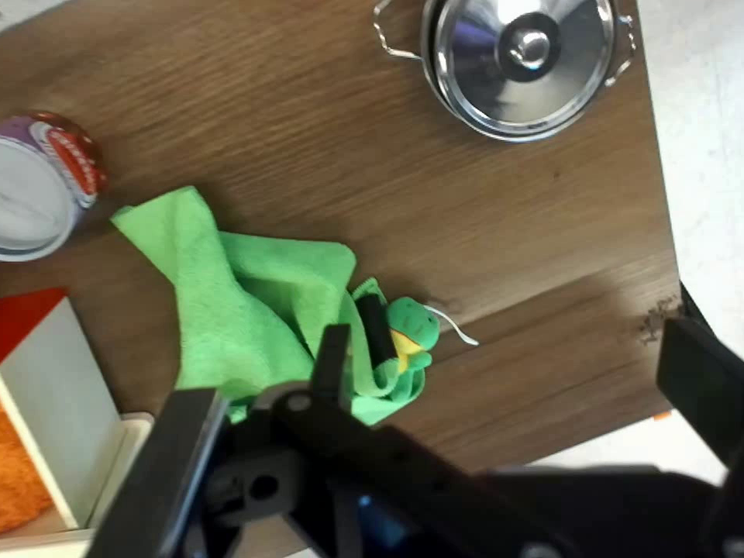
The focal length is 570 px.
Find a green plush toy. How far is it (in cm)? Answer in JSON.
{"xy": [414, 324], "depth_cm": 39.5}
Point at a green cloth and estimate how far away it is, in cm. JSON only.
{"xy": [262, 293], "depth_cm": 37.7}
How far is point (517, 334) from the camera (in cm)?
43.1
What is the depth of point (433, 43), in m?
0.319
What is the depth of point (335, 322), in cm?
38.0
